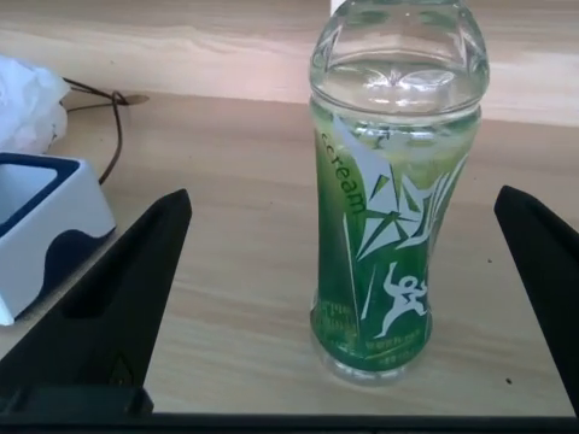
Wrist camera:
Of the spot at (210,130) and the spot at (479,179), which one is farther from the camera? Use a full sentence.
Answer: As for the spot at (479,179) and the spot at (210,130), the farther away is the spot at (210,130).
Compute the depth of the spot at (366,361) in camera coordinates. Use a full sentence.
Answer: From the lens, the spot at (366,361) is about 21.9 cm away.
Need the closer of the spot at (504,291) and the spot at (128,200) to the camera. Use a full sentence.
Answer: Checking the spot at (504,291) against the spot at (128,200), the one with less depth is the spot at (504,291).
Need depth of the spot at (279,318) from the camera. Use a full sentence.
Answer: The estimated depth of the spot at (279,318) from the camera is 28.3 cm.
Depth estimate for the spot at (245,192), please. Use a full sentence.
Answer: The spot at (245,192) has a depth from the camera of 41.9 cm.
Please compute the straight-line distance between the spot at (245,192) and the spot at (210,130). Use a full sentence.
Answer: As the crow flies, the spot at (245,192) to the spot at (210,130) is 17.1 cm.
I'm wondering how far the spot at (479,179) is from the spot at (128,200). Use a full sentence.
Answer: From the spot at (128,200) to the spot at (479,179) it is 36.5 cm.
